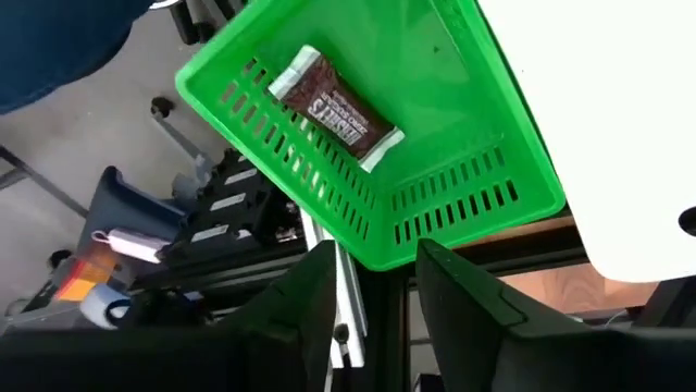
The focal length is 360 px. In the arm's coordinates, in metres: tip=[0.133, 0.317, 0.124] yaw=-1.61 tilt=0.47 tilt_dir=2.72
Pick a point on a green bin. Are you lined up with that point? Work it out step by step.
Green bin: at (462, 183)
Where the gripper would land: (407, 77)
Gap right in the image ~ 0.039 m
Gap up in the image ~ -0.051 m
Image right, in the arm's axes = (cos(yaw), sin(yaw)) = (cos(-1.61), sin(-1.61)) = (-0.039, -0.999)
Image up, in the arm's axes = (-sin(yaw), cos(yaw)) = (0.999, -0.039)
Move = gap right * image right + gap up * image up = 0.039 * (-0.039, -0.999) + (-0.051) * (0.999, -0.039) = (-0.052, -0.037) m
Target = tip + move = (0.133, 0.317) + (-0.052, -0.037) = (0.081, 0.280) m
Length of the move = sqrt((-0.052)**2 + (-0.037)**2) = 0.064 m
Lined up (within 0.02 m)? 0.064 >= 0.02, so no
